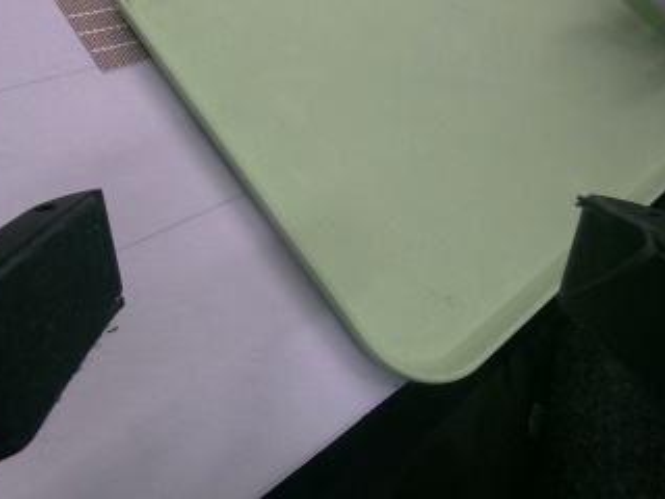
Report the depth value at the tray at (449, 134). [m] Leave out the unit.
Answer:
0.252
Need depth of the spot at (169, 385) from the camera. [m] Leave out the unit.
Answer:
0.157
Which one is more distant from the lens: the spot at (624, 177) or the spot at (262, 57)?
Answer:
spot at (624, 177)
